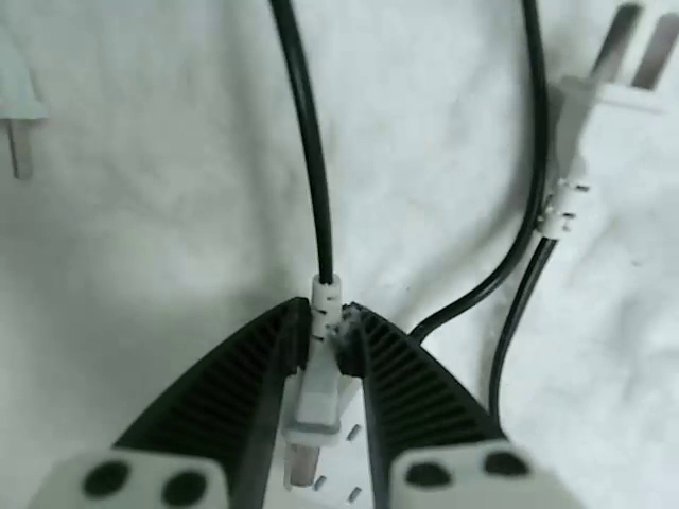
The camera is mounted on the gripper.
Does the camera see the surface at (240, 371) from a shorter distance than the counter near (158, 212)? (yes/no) Yes.
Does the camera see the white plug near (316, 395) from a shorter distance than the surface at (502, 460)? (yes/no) No.
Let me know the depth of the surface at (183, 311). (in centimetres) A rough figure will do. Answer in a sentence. Measured from the camera, the surface at (183, 311) is 14 cm away.
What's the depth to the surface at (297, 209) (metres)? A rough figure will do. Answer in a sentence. In this image, the depth of the surface at (297, 209) is roughly 0.13 m.
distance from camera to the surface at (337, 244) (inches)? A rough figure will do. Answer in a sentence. The estimated depth of the surface at (337, 244) from the camera is 5 in.
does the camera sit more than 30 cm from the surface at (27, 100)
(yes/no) No.
